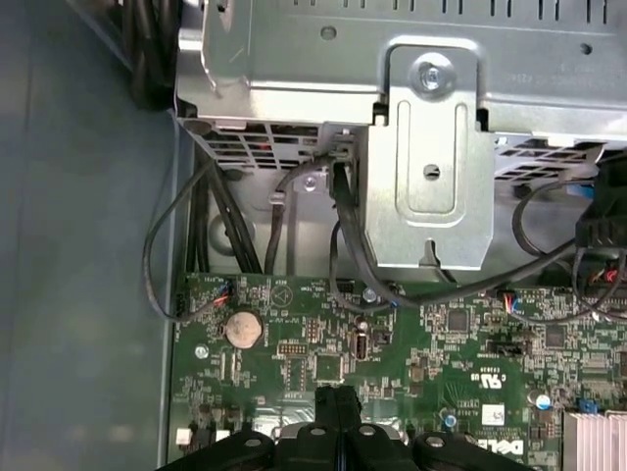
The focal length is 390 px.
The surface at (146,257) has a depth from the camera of 18.0 cm.
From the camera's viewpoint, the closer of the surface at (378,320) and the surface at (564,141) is the surface at (564,141).
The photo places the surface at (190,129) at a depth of 15.7 cm.
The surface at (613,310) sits 22.6 cm from the camera.
